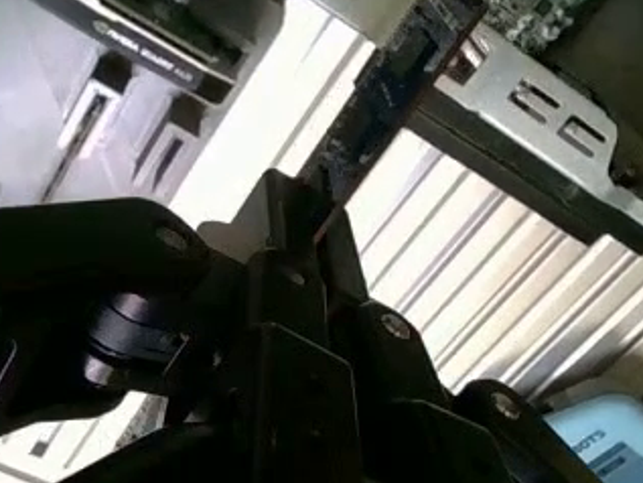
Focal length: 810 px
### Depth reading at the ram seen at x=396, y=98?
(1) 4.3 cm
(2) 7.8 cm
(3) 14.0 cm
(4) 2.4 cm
(3)

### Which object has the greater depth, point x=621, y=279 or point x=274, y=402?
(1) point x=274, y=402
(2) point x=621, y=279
(2)

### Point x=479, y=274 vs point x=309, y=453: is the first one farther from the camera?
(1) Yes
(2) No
(1)

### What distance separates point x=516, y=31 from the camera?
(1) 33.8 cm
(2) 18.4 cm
(1)

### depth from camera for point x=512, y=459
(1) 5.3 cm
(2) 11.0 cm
(2)

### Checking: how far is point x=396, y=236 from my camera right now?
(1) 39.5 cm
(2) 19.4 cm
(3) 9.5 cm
(1)

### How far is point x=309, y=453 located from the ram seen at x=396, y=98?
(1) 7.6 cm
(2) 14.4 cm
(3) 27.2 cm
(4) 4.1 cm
(1)

